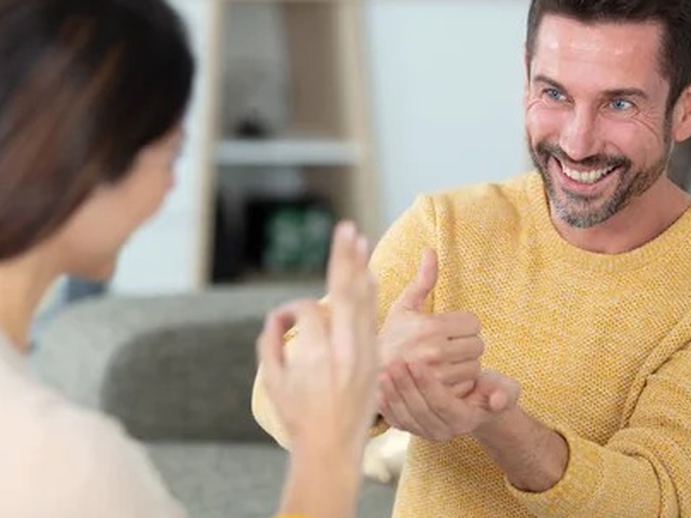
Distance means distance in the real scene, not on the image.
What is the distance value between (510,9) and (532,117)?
2878mm

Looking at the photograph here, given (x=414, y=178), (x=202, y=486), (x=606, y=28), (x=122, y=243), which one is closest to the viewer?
(x=122, y=243)

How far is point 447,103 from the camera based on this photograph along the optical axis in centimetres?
460

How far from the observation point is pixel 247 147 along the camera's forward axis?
455 centimetres

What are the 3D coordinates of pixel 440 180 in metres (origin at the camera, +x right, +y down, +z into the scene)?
(0.24, -0.20, 4.64)

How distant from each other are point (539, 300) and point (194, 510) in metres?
0.87

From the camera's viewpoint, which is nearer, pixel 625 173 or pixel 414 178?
pixel 625 173

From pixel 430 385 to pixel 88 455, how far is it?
0.51 meters

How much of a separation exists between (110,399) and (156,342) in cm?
11

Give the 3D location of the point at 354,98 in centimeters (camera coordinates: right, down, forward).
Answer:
(2, -40, 452)

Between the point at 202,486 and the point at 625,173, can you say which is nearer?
the point at 625,173

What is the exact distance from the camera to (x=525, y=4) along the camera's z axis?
4.63 metres

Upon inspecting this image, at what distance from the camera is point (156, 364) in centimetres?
277

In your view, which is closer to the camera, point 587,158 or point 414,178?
point 587,158

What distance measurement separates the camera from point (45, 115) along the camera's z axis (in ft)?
3.57

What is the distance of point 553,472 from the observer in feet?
5.18

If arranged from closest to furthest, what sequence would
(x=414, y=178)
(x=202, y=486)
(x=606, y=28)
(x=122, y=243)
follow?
(x=122, y=243), (x=606, y=28), (x=202, y=486), (x=414, y=178)

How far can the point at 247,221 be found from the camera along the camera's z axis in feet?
15.6

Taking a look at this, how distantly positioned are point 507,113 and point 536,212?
2816 mm

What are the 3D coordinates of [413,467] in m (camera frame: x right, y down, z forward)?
(0.07, 0.21, 1.81)

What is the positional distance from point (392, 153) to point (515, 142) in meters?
0.33

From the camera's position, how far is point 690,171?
4.79 m

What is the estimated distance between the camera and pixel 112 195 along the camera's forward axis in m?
1.13
